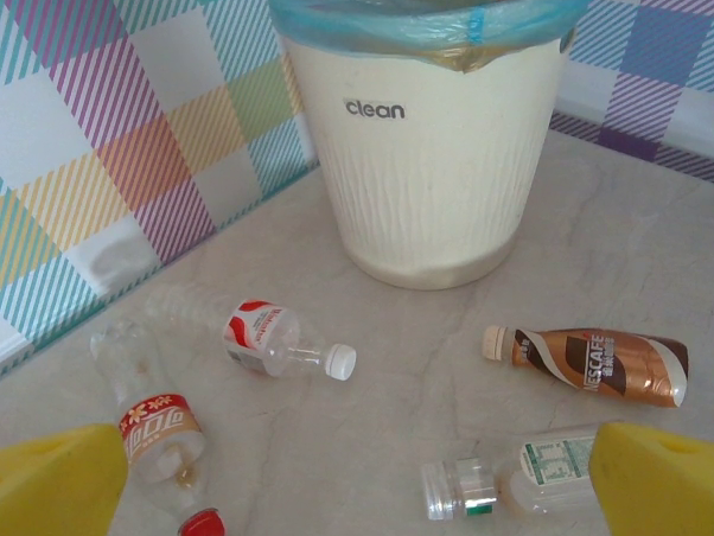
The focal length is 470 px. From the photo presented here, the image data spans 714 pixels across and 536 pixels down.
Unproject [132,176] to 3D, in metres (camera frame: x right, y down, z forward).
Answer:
(-0.263, -0.107, 0.541)

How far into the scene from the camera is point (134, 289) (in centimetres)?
59.0

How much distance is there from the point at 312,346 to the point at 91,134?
0.324 m

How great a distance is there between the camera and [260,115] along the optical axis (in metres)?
0.630

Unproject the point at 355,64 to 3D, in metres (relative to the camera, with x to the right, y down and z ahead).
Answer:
(-0.001, -0.147, 0.338)

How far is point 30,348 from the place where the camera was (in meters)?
0.542

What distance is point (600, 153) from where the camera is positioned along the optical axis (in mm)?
666

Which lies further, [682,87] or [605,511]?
[682,87]

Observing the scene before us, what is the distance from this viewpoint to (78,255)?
0.537m

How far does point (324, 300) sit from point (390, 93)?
260mm

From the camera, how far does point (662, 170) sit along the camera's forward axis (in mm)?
627

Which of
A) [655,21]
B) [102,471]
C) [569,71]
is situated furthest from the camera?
[569,71]

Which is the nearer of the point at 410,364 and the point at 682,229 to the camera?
the point at 410,364

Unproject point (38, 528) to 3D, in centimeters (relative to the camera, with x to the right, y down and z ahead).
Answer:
(-4.8, 3.9, 6.8)

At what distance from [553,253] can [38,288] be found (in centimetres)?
59.2

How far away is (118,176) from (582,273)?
537 mm

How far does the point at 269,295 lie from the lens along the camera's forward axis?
54.7 centimetres

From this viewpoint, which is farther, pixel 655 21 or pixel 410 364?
pixel 655 21

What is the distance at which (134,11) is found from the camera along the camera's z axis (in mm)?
464

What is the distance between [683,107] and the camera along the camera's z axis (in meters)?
0.638

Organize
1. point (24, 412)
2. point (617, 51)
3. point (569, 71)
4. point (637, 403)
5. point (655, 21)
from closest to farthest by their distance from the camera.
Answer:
point (637, 403) < point (24, 412) < point (655, 21) < point (617, 51) < point (569, 71)

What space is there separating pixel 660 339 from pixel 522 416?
13.2 centimetres

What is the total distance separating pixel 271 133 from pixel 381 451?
17.85 inches
